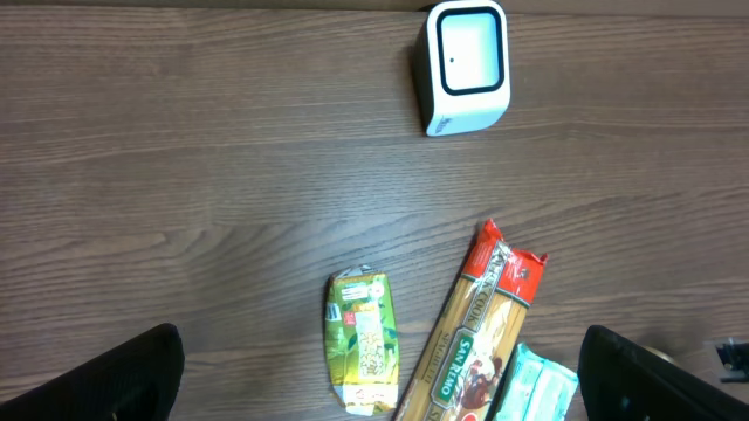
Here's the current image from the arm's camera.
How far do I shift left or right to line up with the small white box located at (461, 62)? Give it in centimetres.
My estimate is 8.8 centimetres right.

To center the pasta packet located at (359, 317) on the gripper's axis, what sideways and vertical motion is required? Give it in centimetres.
To line the gripper up with the pasta packet located at (359, 317) in its own frame, it should move 1.6 centimetres left and 18.5 centimetres down.

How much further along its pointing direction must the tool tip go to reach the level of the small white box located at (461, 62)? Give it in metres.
The small white box located at (461, 62) is 0.350 metres ahead.

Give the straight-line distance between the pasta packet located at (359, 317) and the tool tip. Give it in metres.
0.287 metres.

